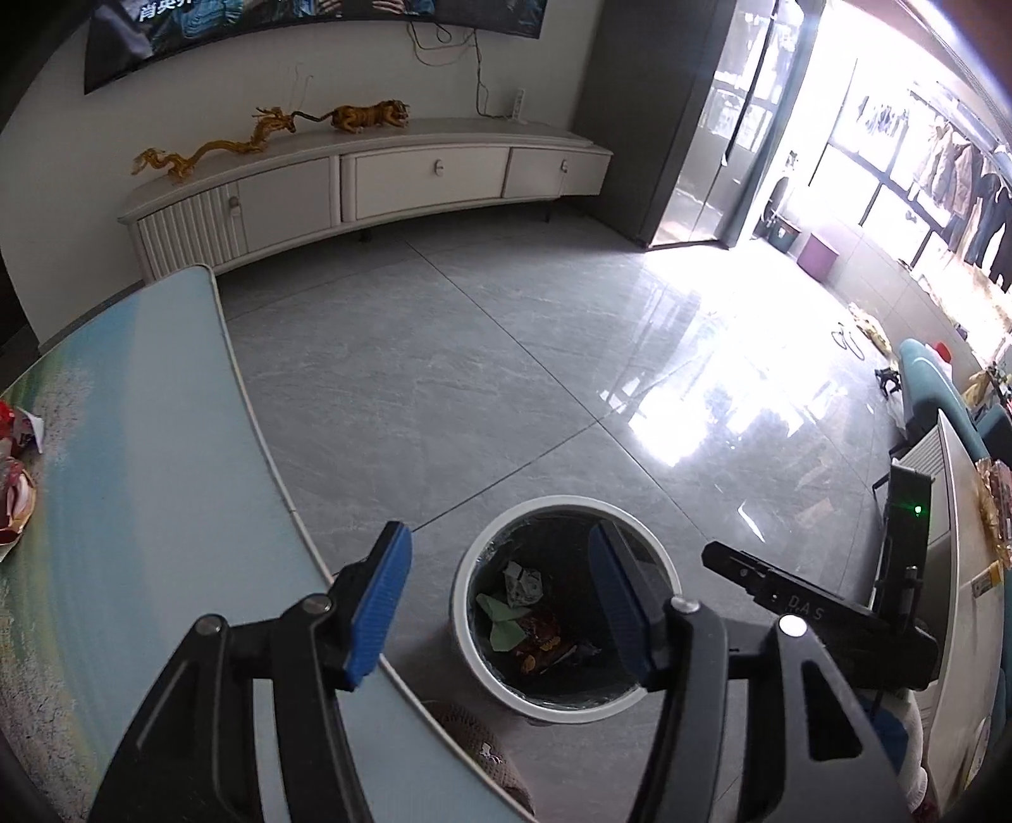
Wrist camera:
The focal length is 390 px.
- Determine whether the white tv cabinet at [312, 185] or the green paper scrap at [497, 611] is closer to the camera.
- The green paper scrap.
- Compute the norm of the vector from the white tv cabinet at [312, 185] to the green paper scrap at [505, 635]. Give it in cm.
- ~114.0 cm.
